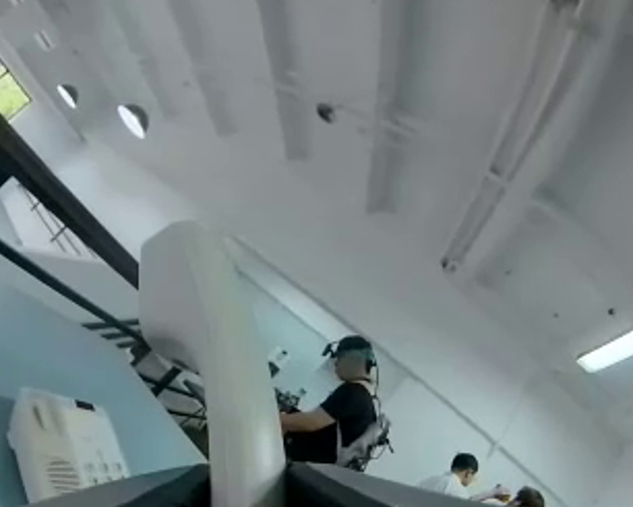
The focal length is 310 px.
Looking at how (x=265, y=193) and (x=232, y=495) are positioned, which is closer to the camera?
(x=232, y=495)

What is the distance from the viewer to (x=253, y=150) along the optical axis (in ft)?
16.239

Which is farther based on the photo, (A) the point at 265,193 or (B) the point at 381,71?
(A) the point at 265,193

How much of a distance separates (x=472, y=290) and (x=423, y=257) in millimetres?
712

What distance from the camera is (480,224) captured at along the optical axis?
2.961m

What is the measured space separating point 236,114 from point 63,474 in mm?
5051

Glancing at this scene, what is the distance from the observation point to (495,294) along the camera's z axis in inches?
142.19

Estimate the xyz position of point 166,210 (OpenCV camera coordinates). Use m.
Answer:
(-2.335, -0.747, 4.586)

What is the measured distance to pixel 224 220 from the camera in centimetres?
433.5

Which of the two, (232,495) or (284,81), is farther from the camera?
(284,81)

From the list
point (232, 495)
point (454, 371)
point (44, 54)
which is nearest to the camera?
point (232, 495)

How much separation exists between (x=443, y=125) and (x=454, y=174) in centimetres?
51.5

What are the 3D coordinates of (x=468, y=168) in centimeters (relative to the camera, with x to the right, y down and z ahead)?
(146.7, -83.2, 297.4)

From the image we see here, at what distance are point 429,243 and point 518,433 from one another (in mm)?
2428

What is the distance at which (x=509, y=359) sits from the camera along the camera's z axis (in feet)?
10.695

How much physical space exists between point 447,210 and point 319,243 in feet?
5.143

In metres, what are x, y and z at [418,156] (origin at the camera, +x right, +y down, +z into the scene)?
(1.078, -1.023, 3.290)

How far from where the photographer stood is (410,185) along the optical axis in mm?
3625

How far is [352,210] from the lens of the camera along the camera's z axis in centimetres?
426.1

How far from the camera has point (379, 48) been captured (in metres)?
2.523

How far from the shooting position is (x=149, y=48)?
406.8 cm

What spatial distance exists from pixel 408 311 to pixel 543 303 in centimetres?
150.5

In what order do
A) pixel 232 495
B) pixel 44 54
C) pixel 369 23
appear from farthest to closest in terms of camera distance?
1. pixel 44 54
2. pixel 369 23
3. pixel 232 495
